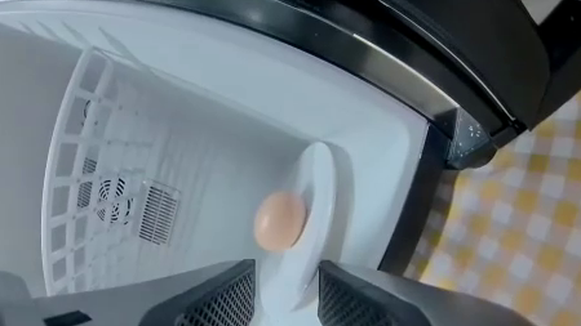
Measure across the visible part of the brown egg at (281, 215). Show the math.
Actual span: about 4.9 cm
Opposite edges: (270, 250), (289, 192)
Apparent span = sqrt((289 - 270)^2 + (250 - 192)^2) = 61 px
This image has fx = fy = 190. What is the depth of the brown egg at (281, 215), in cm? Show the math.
Distance = focal length * actual span / apparent span = 190 * 4.9 / 61 = 15.3 cm
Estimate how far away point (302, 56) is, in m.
0.072
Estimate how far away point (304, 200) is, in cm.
15.2
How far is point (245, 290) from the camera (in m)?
0.097
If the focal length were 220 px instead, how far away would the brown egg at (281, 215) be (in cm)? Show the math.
Distance = focal length * actual span / apparent span = 220 * 4.9 / 61 = 17.7 cm
